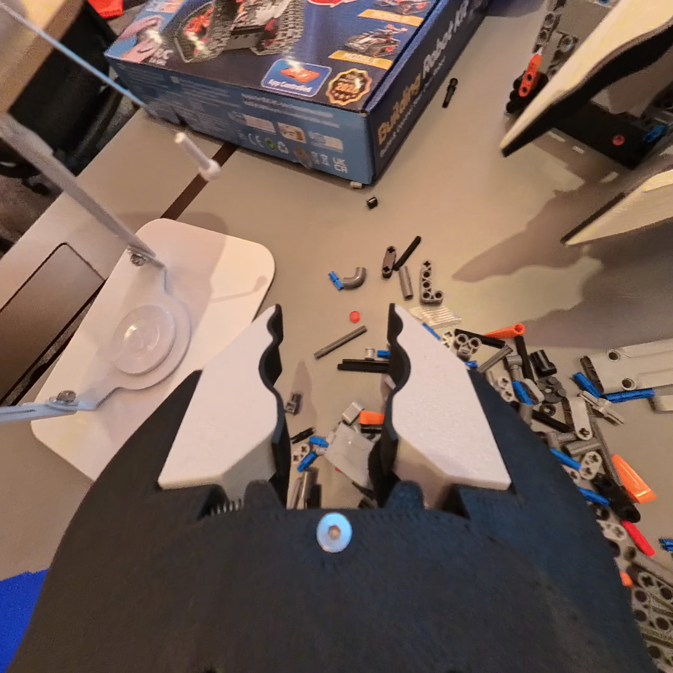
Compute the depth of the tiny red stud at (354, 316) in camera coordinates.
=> 21.0 cm.
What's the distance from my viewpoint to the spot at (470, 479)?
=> 6.1 cm.
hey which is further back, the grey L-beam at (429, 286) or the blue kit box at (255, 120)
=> The blue kit box.
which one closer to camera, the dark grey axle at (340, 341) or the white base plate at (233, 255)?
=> The dark grey axle.
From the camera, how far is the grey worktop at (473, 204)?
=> 21.7 cm.
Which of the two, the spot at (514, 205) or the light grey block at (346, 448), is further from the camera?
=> The spot at (514, 205).
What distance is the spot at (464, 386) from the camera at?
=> 8.5 cm.
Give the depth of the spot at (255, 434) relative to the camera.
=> 7.1 cm.
